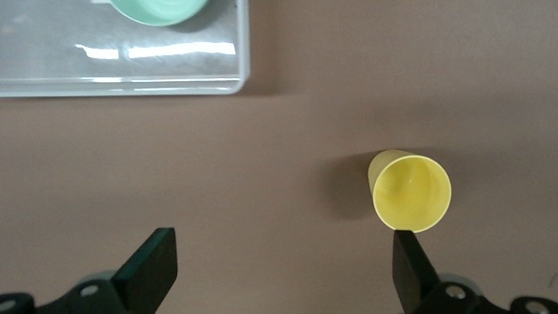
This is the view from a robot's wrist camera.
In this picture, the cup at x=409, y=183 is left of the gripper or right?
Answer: Right
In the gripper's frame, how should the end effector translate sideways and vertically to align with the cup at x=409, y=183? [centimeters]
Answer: Right: 12.8 centimetres / down: 4.4 centimetres
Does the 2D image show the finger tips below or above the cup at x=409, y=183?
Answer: Below
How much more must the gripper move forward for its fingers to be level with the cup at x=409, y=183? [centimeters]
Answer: Around 26.1 centimetres
